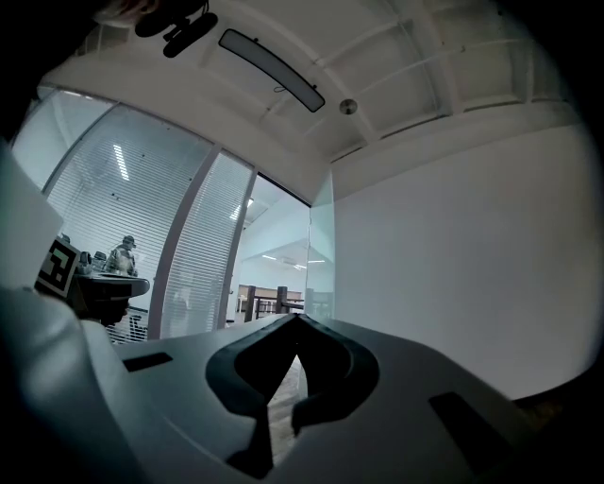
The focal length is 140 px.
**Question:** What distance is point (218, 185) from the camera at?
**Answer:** 42.5 inches

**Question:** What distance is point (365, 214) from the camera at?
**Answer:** 65.4 inches

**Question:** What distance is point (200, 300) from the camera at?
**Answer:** 32.5 inches

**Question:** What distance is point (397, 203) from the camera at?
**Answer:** 54.5 inches

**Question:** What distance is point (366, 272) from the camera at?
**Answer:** 57.1 inches

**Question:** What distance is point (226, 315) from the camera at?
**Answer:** 36.0 inches

